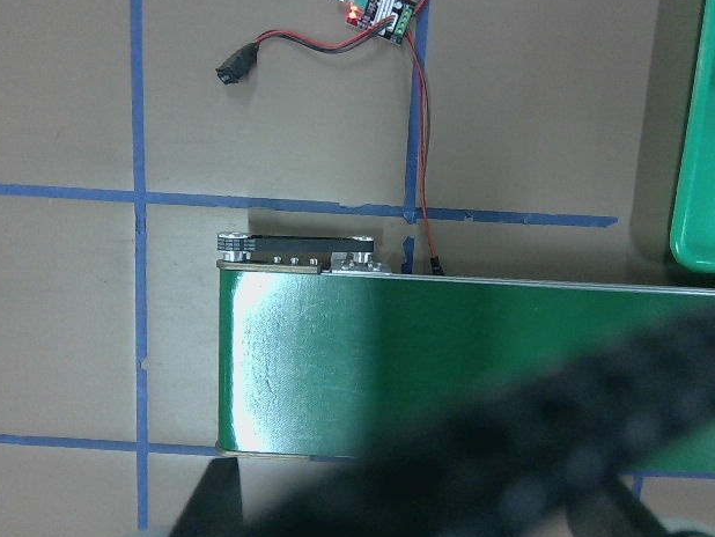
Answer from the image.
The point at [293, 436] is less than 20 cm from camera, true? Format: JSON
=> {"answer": false}
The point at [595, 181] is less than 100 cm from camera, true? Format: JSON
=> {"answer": true}
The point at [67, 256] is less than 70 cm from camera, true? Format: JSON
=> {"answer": true}
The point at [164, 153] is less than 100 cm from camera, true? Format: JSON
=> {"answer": true}
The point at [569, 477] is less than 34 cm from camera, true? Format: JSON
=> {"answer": true}
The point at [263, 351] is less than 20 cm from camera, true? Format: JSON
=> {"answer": false}
